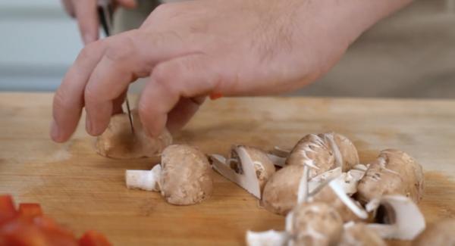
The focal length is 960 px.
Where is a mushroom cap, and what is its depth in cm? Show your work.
Position in the image: (130, 140)
Edge pixels: (97, 138), (171, 141)
Span in pixels = √((171 − 97)² + (141 − 138)²) = 74 px
Physical span ≈ 4.7 cm
Distance from the camera = focal length × physical span ÷ span in pixels = 960 × 4.7 ÷ 74 = 61.0 cm
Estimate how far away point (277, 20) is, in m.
0.58
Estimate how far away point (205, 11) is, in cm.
59.9
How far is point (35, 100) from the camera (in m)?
0.72
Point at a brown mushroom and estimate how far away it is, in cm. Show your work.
Position in the image: (177, 175)
Edge pixels: (126, 178), (211, 174)
Span in pixels = √((211 − 126)² + (178 − 174)²) = 85 px
Physical span ≈ 4.9 cm
Distance from the camera = focal length × physical span ÷ span in pixels = 960 × 4.9 ÷ 85 = 55.3 cm
